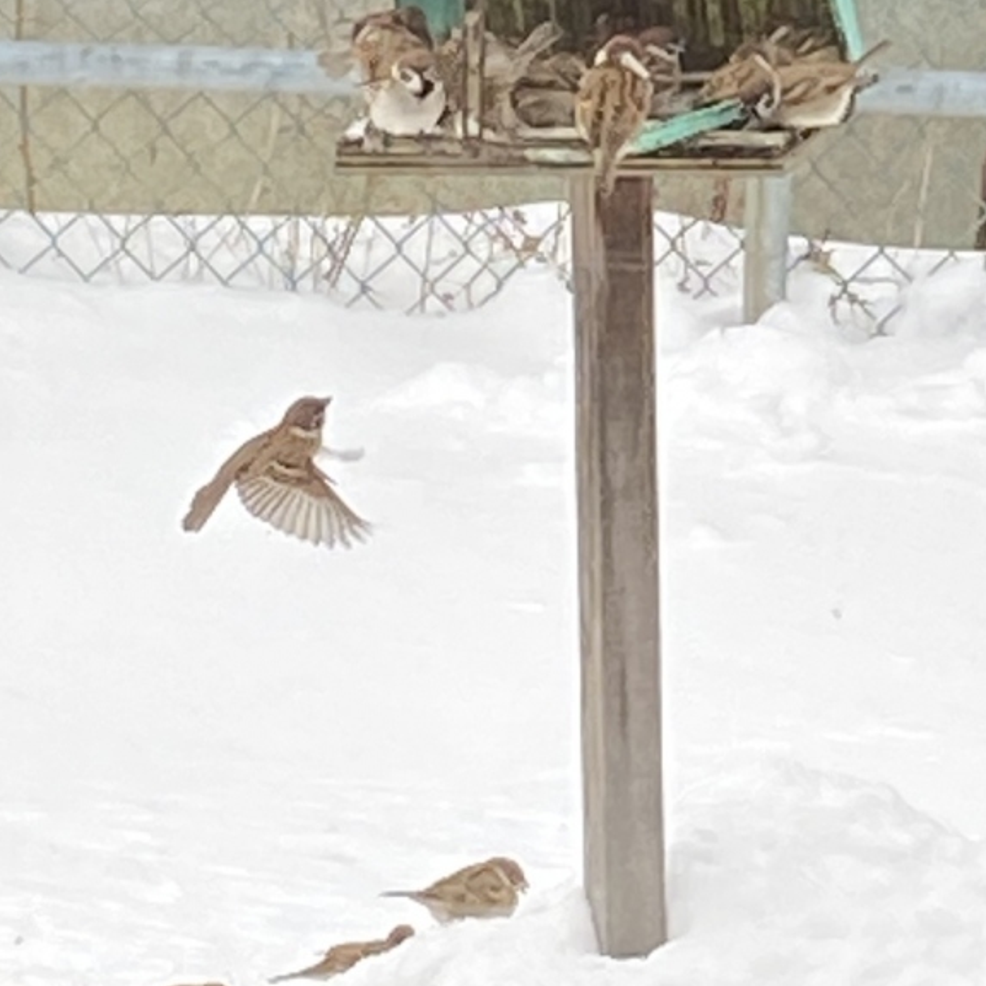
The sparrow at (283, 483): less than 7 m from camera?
Yes
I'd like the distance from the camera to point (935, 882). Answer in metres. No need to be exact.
3.0 m
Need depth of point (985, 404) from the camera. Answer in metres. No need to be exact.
3.2 m
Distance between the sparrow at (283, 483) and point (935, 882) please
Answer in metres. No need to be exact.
0.6 m
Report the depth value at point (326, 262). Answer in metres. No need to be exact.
3.1 m
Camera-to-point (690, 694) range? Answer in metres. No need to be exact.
3.1 m
